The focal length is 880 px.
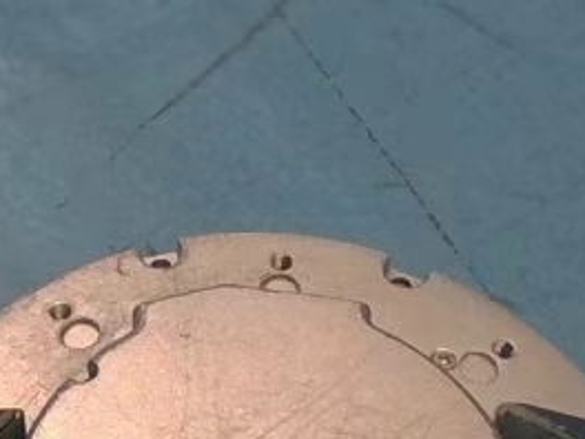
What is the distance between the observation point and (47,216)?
0.558 ft

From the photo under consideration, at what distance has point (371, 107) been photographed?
0.672 feet

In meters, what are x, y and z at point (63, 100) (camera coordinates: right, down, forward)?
(-0.050, -0.026, 0.191)

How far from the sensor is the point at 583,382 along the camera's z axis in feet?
0.385

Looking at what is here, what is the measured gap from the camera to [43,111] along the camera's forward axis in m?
0.188

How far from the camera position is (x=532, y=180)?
19.8cm

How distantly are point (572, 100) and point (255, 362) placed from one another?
13.9 cm

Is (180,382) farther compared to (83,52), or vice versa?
(83,52)

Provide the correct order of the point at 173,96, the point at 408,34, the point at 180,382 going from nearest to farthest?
1. the point at 180,382
2. the point at 173,96
3. the point at 408,34

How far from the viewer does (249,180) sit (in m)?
0.185

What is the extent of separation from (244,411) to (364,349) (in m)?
0.018

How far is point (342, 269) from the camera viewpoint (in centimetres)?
12.7

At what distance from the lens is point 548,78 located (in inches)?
8.70

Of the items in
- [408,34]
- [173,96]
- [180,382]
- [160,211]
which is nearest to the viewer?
[180,382]

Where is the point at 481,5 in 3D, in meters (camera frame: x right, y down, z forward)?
(0.046, -0.052, 0.236)

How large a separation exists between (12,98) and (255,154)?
0.055 meters

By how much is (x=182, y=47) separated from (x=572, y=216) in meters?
0.094

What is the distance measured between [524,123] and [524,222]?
0.099 ft

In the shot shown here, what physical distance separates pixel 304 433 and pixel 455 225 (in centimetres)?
9.7

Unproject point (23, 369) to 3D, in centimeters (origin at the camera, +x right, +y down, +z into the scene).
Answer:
(-3.5, 1.9, 10.8)

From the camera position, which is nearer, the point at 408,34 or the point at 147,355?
the point at 147,355

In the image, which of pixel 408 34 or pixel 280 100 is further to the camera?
pixel 408 34

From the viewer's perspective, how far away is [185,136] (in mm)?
190
